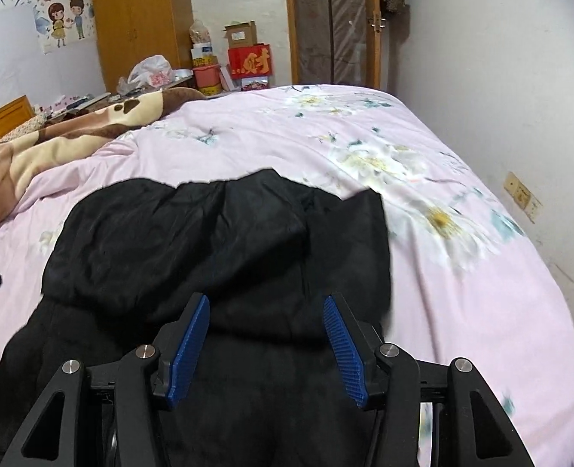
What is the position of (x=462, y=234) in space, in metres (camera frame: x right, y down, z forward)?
(0.224, 0.001, 0.282)

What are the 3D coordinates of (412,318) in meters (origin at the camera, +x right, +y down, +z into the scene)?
(0.134, 0.089, 0.247)

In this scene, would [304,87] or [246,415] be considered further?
[304,87]

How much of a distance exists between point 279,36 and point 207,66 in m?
0.75

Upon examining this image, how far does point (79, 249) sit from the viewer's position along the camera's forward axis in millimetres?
236

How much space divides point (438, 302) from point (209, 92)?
2468mm

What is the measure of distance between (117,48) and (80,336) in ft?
8.19

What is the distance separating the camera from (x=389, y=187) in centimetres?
38.8

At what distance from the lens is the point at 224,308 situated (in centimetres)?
22.3

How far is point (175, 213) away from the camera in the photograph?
0.890 ft

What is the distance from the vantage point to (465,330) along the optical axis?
0.21m

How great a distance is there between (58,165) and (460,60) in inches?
77.88

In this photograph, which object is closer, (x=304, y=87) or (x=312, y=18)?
(x=304, y=87)

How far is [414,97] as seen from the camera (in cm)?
176.8

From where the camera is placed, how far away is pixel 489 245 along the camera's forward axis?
264mm

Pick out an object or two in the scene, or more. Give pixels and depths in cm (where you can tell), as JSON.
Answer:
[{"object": "red carton", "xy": [250, 61], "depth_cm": 206.7}, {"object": "wooden wardrobe", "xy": [138, 13]}]

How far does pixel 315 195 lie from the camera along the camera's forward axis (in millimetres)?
381

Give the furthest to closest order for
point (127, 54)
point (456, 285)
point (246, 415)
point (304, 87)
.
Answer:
point (127, 54) → point (304, 87) → point (456, 285) → point (246, 415)
